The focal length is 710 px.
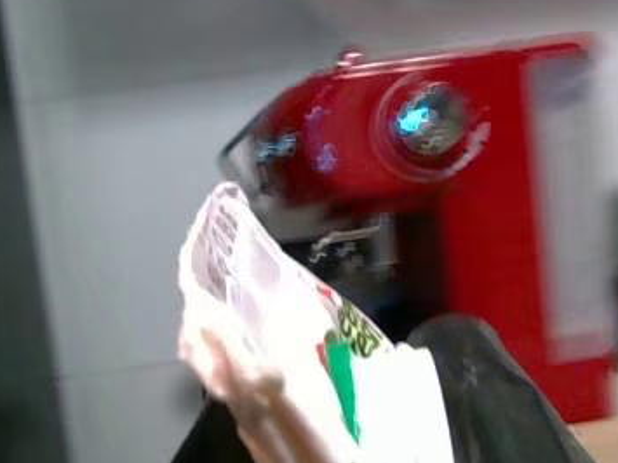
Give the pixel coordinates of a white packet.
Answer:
(322, 441)

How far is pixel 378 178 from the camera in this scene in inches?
18.46

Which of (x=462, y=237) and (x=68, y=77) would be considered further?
(x=68, y=77)

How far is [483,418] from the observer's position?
0.07m

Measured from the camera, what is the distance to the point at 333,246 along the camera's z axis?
20.54 inches

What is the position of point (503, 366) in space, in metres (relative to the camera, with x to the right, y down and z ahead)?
(0.020, 0.014, 0.071)

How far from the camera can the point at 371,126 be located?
46.4 centimetres

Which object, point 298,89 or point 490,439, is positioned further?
point 298,89

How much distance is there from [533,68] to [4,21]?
1.462 ft

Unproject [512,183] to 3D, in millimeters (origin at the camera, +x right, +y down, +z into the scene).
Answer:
(134, -31, 470)

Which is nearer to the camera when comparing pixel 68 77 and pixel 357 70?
pixel 357 70

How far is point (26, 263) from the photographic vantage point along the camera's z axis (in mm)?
578

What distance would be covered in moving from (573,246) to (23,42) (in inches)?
19.30

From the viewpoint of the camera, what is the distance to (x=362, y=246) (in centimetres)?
52.8

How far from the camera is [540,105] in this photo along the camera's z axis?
473 millimetres

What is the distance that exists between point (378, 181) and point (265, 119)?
0.321 feet

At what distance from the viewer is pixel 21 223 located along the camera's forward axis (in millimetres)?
584
